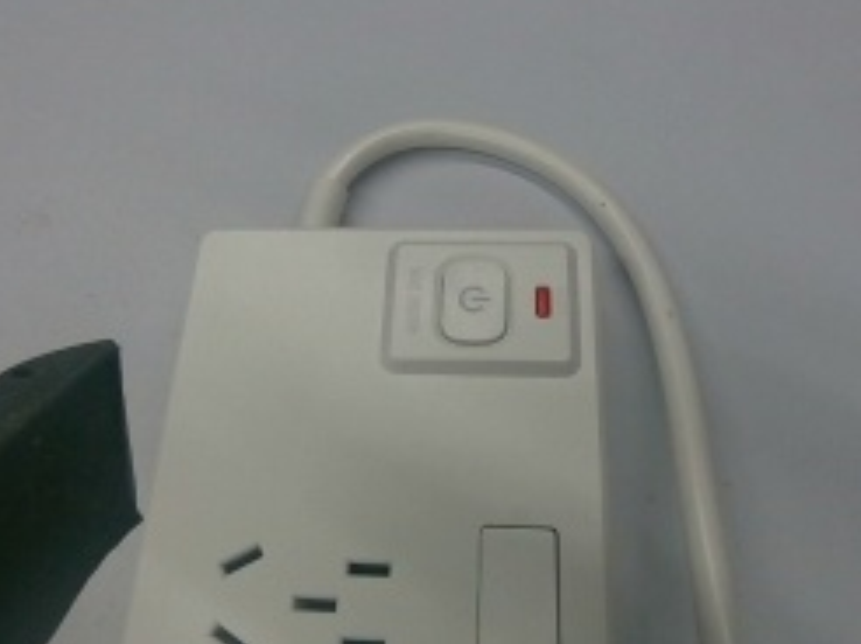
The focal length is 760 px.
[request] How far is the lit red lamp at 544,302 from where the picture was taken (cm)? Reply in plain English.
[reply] In camera coordinates, the lit red lamp at 544,302 has a depth of 15 centimeters.
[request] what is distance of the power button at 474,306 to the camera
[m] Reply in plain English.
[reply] From the viewpoint of this photo, the power button at 474,306 is 0.15 meters away.
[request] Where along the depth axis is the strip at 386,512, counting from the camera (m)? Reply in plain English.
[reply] The strip at 386,512 lies at roughly 0.14 meters from the camera.
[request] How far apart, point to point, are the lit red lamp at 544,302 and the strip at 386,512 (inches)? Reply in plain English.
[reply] Between the lit red lamp at 544,302 and the strip at 386,512, the distance is 2 inches.
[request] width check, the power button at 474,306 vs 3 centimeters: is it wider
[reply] Nope
